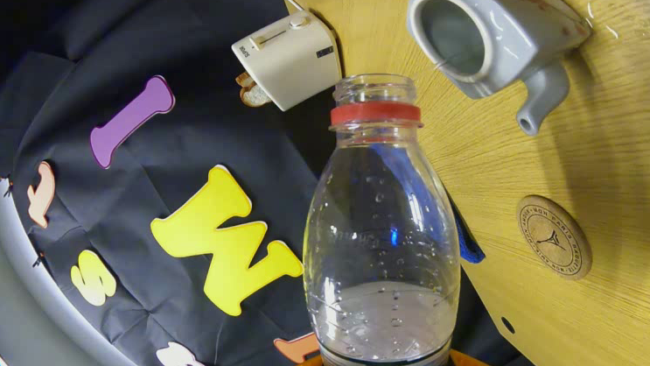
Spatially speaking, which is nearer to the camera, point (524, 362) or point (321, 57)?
point (321, 57)

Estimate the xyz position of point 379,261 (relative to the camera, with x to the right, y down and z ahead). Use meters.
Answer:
(0.015, 0.025, 0.075)

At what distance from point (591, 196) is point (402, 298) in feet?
0.58

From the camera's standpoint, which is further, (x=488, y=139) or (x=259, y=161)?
(x=259, y=161)

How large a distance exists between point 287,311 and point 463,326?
49.0 cm

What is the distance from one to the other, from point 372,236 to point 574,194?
18.6 cm

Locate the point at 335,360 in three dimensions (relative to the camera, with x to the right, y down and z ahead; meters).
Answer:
(0.000, 0.069, 0.079)

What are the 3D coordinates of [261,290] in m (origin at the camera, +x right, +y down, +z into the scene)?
(-0.180, 0.305, 0.675)

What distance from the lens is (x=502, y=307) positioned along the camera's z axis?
0.45m

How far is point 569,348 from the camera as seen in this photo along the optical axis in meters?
0.21

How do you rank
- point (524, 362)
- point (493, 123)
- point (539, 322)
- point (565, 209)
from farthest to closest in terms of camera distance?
point (524, 362), point (539, 322), point (493, 123), point (565, 209)

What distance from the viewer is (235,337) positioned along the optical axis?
682mm

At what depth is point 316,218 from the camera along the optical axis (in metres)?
0.09

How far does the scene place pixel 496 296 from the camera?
0.46 metres

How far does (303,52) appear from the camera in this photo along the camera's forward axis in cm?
40.6

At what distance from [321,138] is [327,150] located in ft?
0.11

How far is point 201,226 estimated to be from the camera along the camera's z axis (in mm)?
667

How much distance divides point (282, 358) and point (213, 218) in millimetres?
494

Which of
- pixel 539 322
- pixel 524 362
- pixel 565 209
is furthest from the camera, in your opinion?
pixel 524 362

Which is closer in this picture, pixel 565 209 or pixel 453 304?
pixel 453 304

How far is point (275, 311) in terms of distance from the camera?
0.67 m

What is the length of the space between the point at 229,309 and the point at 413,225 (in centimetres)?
75.6

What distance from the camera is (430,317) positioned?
72 mm
